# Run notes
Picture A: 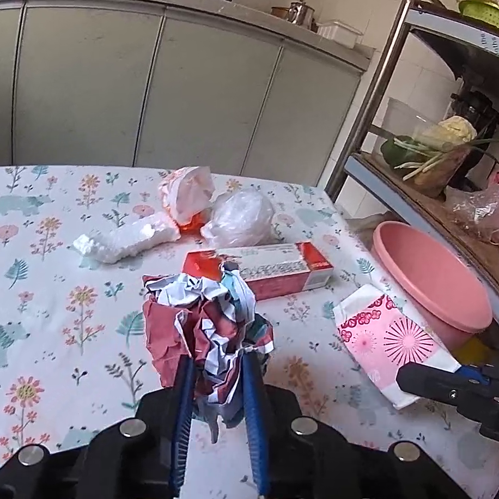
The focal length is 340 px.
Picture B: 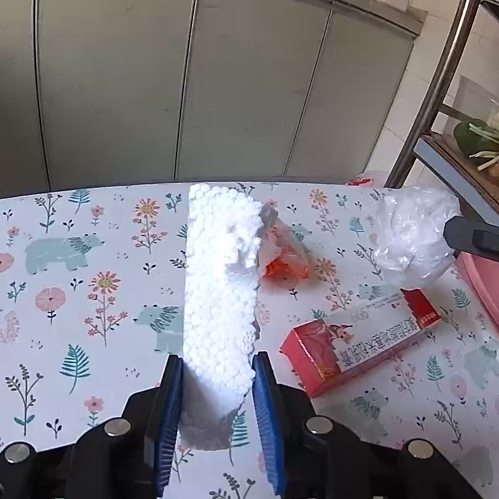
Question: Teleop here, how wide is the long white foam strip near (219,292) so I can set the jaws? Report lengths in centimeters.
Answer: 2.5

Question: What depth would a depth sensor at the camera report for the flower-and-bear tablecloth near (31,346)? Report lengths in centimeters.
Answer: 18.9

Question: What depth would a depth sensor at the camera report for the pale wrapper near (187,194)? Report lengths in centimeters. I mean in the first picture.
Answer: 27.3

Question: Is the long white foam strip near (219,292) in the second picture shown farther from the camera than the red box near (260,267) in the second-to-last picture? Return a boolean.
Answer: false

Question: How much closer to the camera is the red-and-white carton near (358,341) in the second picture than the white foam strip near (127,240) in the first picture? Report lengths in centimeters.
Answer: 6.1

